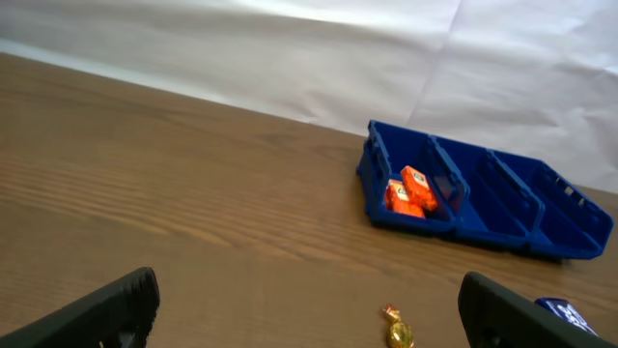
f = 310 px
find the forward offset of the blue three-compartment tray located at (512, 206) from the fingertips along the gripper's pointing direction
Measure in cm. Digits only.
29.4

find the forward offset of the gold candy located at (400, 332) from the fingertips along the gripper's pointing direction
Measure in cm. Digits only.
11.2

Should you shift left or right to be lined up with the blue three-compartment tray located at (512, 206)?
right

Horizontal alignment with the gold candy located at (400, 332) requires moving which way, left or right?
right

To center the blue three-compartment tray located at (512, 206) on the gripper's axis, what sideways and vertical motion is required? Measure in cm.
right 25.8, down 14.6

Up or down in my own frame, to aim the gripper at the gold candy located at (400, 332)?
down

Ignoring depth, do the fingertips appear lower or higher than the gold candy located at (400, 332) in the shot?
higher

